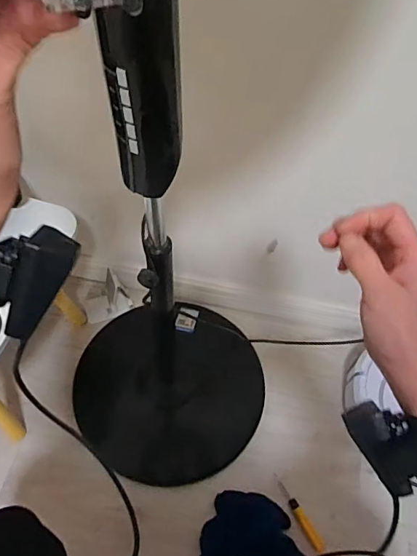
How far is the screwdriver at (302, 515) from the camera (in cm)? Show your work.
Edge pixels: (276, 475), (323, 552)
Actual size across the view ≈ 15.6 cm
Size in pixels = sqrt((323 - 276)^2 + (552 - 475)^2) = 90 px
Focal length ≈ 460 px
Depth = focal length * actual size / size in pixels = 460 * 15.6 / 90 = 79.7 cm
